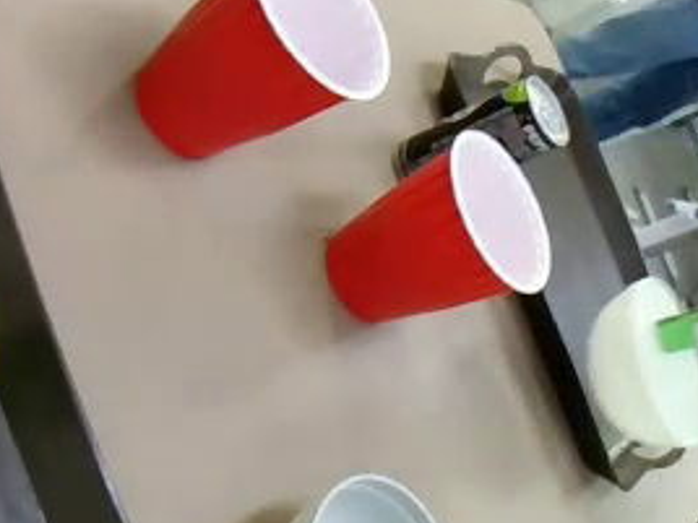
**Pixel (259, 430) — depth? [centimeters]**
About 46.2 cm

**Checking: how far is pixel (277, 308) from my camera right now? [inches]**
About 19.8 in

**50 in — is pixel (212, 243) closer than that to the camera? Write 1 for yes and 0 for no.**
1

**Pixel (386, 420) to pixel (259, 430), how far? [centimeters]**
About 11.3 cm

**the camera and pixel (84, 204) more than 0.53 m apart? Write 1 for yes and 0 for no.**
0

